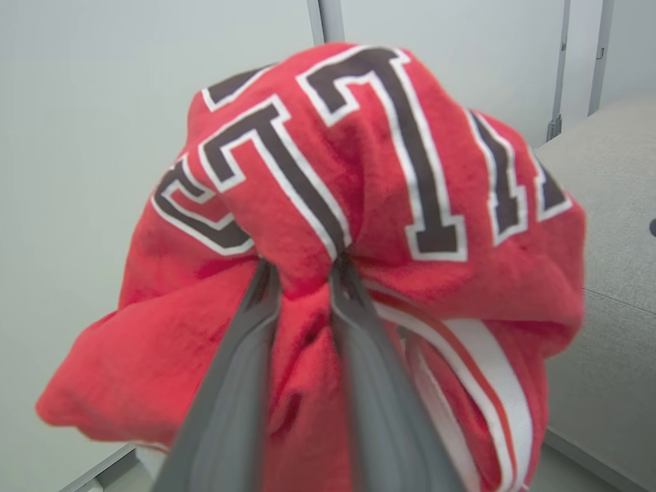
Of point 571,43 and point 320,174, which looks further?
point 571,43

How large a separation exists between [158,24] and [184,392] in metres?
0.537

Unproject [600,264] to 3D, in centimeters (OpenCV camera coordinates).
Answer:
(30.8, 2.1, 39.0)

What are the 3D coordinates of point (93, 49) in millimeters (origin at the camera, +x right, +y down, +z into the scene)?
(-306, -257, 413)

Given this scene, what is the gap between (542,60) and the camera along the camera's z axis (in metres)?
1.200

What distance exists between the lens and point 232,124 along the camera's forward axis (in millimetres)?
89

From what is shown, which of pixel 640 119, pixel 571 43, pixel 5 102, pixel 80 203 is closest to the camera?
pixel 5 102

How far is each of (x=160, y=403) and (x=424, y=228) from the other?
90 millimetres

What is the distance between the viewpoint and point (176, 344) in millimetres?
100

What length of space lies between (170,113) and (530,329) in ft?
1.779

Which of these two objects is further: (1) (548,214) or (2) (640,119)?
(2) (640,119)

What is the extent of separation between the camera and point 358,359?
0.064m

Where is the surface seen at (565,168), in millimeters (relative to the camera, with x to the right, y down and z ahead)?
(409, -134, 589)

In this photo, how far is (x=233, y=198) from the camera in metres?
0.085

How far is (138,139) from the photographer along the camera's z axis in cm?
48.1

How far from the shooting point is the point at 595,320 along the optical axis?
37.3 cm

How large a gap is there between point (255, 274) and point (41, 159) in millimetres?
496

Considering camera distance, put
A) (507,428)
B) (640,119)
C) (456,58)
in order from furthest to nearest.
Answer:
1. (456,58)
2. (640,119)
3. (507,428)

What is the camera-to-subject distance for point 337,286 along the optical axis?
0.268 ft

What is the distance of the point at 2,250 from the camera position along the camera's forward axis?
415mm

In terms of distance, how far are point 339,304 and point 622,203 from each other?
547 mm

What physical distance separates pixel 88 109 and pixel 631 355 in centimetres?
70.0

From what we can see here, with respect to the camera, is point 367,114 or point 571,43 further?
point 571,43
